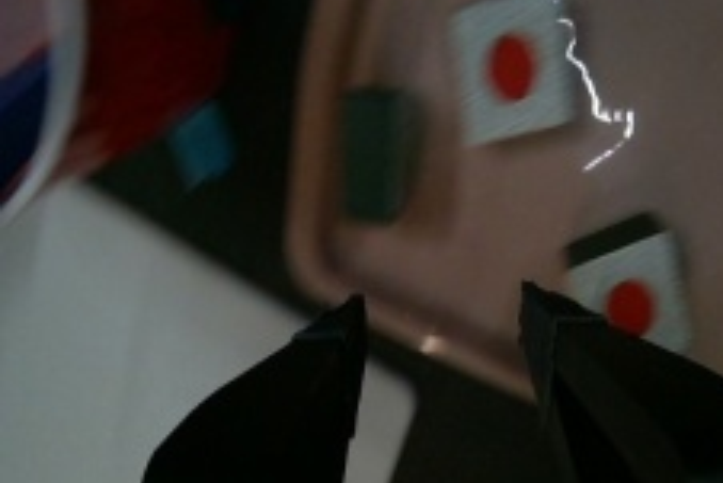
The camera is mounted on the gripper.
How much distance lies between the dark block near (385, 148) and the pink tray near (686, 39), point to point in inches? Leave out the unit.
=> 5.1
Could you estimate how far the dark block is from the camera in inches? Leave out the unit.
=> 9.0
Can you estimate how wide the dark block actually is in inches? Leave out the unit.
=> 1.4
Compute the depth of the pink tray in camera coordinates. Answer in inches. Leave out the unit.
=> 8.0
